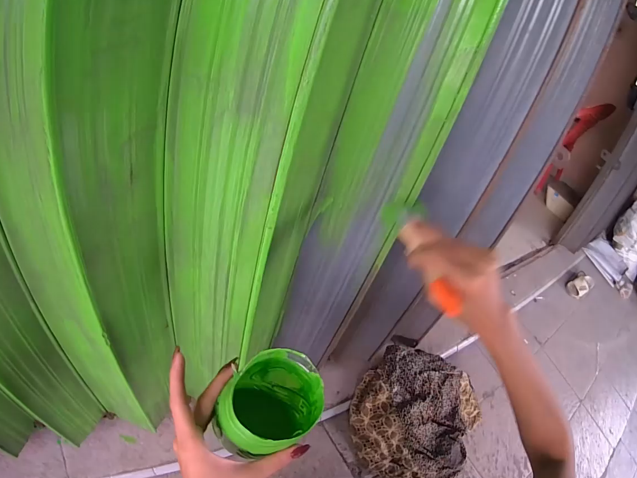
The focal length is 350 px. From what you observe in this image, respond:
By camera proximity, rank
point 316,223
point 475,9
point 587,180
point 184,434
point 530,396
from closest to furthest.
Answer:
point 184,434 < point 475,9 < point 530,396 < point 316,223 < point 587,180

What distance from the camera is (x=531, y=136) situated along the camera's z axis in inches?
19.69

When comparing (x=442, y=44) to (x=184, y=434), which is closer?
(x=184, y=434)

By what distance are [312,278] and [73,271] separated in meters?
0.33

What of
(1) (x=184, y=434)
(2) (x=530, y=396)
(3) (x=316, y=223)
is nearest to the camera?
(1) (x=184, y=434)

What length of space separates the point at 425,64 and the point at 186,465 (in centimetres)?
41.8

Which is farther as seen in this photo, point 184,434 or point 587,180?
point 587,180

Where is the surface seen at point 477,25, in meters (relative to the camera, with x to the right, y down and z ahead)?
(0.151, -0.204, 0.259)

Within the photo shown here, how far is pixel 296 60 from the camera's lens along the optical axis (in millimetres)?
216

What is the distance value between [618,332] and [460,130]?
153.8 centimetres

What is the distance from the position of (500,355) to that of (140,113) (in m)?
0.40

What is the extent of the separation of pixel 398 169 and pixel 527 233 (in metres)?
1.41

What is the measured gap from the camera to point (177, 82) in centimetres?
23.3

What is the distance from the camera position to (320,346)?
0.60 meters

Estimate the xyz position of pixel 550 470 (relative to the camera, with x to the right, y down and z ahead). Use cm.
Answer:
(24.8, 25.7, 24.7)

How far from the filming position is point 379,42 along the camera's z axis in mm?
288

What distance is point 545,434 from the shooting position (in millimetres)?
273

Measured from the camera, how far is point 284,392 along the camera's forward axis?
0.34m

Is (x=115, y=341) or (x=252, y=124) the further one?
(x=115, y=341)

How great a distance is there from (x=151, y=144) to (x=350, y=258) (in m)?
0.29

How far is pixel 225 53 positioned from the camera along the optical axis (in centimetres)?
21.7

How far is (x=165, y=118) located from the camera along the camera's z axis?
9.86 inches

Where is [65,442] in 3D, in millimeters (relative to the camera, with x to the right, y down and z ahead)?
(-487, 391, 438)
